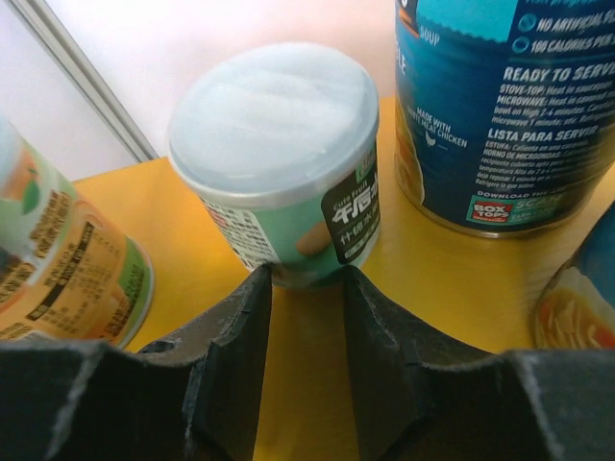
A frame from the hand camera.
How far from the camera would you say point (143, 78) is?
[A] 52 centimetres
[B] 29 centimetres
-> A
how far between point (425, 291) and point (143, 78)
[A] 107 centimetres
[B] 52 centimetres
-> B
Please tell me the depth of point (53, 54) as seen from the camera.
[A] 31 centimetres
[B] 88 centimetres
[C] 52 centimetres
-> C
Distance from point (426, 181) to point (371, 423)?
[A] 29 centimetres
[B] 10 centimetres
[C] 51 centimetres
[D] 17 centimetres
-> B
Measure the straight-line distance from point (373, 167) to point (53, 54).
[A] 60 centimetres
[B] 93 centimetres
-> A
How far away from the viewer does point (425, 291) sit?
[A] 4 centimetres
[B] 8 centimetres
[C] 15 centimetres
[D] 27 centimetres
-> C
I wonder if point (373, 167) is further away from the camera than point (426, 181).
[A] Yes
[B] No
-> B
